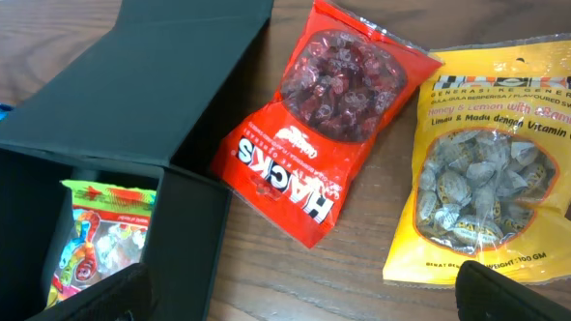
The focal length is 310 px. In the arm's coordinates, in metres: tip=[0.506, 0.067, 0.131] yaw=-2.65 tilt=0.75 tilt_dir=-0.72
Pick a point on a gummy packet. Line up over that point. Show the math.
Gummy packet: pixel (290, 158)
Spot straight below the gripper: (360, 269)
Offset right in the picture ≈ -0.042 m
Offset up in the picture ≈ 0.077 m
Picture right, in the arm's axes = (cos(yaw), sin(yaw)) = (cos(-2.65), sin(-2.65)) = (-0.882, -0.472)
Picture up, in the arm's axes = (-sin(yaw), cos(yaw)) = (0.472, -0.882)
Move = offset right × picture right + offset up × picture up = -0.042 × (-0.882, -0.472) + 0.077 × (0.472, -0.882) = (0.073, -0.048) m
Goal = tip + move = (0.506, 0.067) + (0.073, -0.048) = (0.579, 0.019) m
Length of the move = √(0.073² + (-0.048)²) = 0.087 m
Lined up already (within 0.02 m)? 0.087 ≥ 0.02, so no
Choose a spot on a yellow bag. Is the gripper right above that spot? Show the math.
Yellow bag: pixel (516, 100)
Spot straight below the gripper: (360, 269)
Offset right in the picture ≈ 0.102 m
Offset up in the picture ≈ 0.100 m
Picture right, in the arm's axes = (cos(yaw), sin(yaw)) = (cos(-2.65), sin(-2.65)) = (-0.882, -0.472)
Picture up, in the arm's axes = (-sin(yaw), cos(yaw)) = (0.472, -0.882)
Move = offset right × picture right + offset up × picture up = 0.102 × (-0.882, -0.472) + 0.100 × (0.472, -0.882) = (-0.043, -0.136) m
Goal = tip + move = (0.506, 0.067) + (-0.043, -0.136) = (0.463, -0.069) m
Length of the move = √((-0.043)² + (-0.136)²) = 0.143 m
Lined up (within 0.02 m)? 0.143 ≥ 0.02, so no
